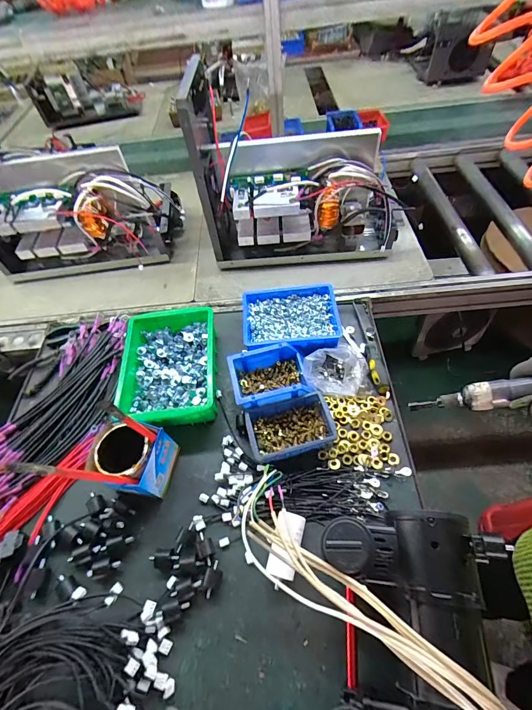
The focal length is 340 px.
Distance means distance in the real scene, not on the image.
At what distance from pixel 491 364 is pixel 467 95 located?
1073 millimetres

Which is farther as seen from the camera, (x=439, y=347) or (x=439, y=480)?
(x=439, y=347)

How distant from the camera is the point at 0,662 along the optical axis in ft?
1.30

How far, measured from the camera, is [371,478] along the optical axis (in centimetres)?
55.9

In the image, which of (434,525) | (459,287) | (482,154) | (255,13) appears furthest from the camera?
(482,154)

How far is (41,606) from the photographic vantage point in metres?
0.49

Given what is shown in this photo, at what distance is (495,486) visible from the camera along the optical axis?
1.21m

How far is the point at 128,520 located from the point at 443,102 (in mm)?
1746

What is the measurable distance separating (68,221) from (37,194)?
8.5 cm

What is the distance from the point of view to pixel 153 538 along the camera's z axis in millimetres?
543

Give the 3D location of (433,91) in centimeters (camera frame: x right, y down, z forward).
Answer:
(66.9, -105.0, 134.8)

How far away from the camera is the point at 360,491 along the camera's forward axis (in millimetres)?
545

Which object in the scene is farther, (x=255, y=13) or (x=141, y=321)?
(x=255, y=13)

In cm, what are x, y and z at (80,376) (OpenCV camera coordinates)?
(-38.8, 4.5, 70.4)

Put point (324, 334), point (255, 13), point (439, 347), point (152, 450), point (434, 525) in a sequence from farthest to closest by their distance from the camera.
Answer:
1. point (439, 347)
2. point (255, 13)
3. point (324, 334)
4. point (152, 450)
5. point (434, 525)

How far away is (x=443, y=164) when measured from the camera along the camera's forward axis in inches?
45.42

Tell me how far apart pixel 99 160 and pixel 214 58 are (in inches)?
40.79

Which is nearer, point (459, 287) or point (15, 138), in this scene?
point (459, 287)

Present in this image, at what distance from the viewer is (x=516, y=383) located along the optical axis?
0.50 m

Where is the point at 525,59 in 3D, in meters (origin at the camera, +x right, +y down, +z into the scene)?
(0.874, -0.995, 1.136)

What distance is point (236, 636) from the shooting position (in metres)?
0.46

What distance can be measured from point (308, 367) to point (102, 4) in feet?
4.08

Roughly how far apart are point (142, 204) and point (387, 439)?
0.80 metres
